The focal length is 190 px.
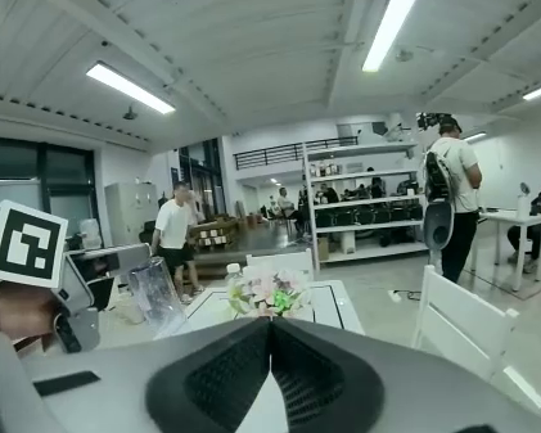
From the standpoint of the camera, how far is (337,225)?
117.09 inches

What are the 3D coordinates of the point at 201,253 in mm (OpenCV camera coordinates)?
(-1501, 798, 4005)

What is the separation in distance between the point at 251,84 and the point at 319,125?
3.22m

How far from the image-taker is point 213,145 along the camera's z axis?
18.656 ft

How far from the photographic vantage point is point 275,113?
10.948 feet

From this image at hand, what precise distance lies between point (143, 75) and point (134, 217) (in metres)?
2.15

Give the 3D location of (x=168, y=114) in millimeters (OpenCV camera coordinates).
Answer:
(-1726, -1740, 2893)

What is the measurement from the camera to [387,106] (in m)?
2.97

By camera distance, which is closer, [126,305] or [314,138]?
[126,305]

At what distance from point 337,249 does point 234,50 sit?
322.7 cm

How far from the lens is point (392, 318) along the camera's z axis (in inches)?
57.11

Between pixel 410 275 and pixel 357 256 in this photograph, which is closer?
pixel 410 275

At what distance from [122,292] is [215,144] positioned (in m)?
4.74

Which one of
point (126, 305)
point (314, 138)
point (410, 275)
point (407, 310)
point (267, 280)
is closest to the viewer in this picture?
point (267, 280)

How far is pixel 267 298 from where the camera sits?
1.260ft

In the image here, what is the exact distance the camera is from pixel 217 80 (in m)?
2.27

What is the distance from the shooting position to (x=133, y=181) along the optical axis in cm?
338.3

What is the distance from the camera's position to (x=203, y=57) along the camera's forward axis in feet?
5.84

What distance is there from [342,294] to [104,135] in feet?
13.41

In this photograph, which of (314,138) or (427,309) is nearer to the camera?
(427,309)

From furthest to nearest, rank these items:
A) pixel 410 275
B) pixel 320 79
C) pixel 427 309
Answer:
pixel 320 79
pixel 410 275
pixel 427 309

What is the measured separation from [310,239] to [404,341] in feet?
9.44

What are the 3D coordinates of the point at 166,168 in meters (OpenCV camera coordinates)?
(-2.598, -1.203, 4.464)
